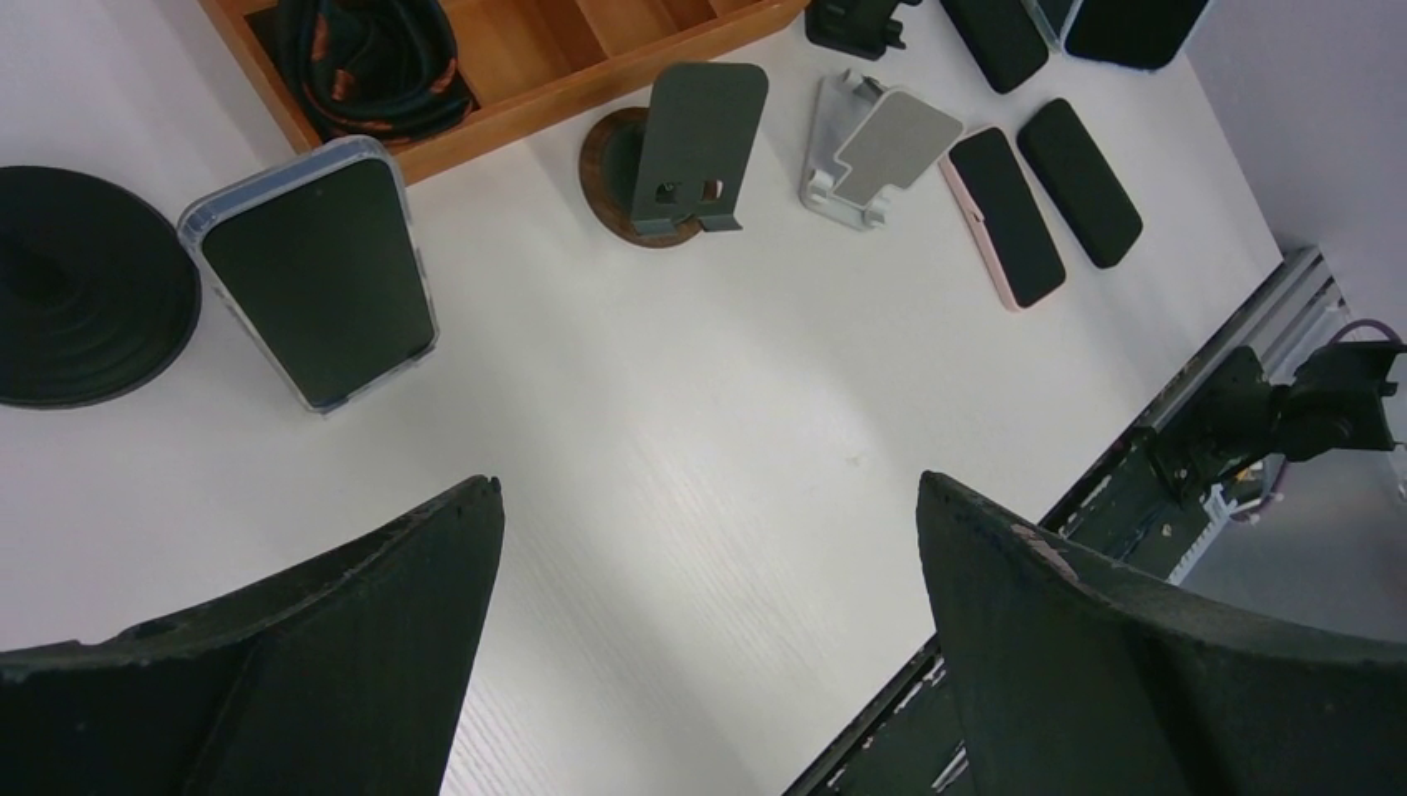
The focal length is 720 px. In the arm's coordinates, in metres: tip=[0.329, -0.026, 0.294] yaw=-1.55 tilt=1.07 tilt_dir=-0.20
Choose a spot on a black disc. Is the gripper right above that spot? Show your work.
Black disc: pixel (100, 281)
Where the gripper would land: (522, 502)
Error right in the picture ≈ -0.199 m
Error up in the picture ≈ 0.103 m
Picture right, in the arm's axes = (cos(yaw), sin(yaw)) = (cos(-1.55), sin(-1.55)) = (0.021, -1.000)
Picture up, in the arm's axes = (-sin(yaw), cos(yaw)) = (1.000, 0.021)
Move = error right * picture right + error up * picture up = -0.199 * (0.021, -1.000) + 0.103 * (1.000, 0.021) = (0.099, 0.201) m
New position = tip + move = (0.329, -0.026) + (0.099, 0.201) = (0.428, 0.175) m
Distance to move = sqrt(0.099^2 + 0.201^2) = 0.224 m
Lined up (within 0.02 m)? 0.224 >= 0.02, so no
